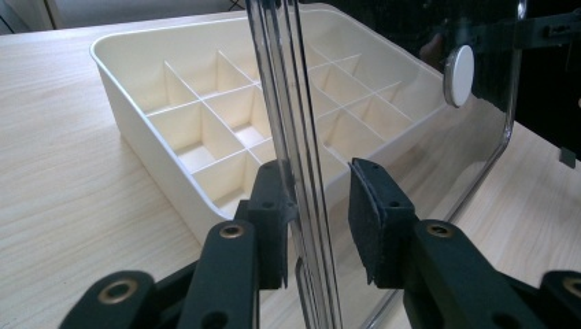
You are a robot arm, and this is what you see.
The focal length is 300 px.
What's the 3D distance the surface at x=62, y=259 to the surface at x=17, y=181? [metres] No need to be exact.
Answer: 0.08
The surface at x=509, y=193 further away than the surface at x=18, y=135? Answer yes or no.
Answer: Yes.
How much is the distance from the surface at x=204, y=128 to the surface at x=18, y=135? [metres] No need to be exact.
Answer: 0.15
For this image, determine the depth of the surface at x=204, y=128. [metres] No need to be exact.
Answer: 0.26
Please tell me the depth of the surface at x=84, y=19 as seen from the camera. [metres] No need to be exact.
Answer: 1.37
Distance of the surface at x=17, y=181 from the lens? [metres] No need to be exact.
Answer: 0.21
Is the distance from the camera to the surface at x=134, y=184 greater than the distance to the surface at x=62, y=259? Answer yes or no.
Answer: Yes.
